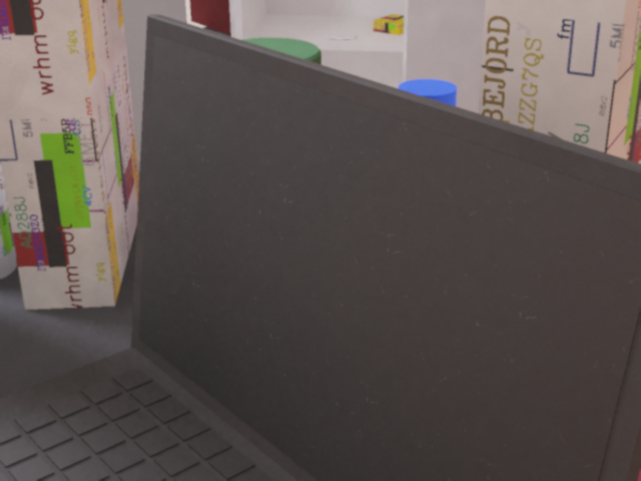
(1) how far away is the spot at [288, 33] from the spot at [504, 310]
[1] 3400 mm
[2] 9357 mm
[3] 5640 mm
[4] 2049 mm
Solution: [4]
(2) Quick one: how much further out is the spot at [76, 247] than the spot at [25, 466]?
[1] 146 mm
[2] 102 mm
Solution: [1]
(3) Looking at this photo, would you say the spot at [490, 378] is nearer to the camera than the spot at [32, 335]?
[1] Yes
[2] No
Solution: [1]
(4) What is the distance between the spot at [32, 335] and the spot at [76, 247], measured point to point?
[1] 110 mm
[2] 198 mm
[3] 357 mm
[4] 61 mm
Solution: [4]
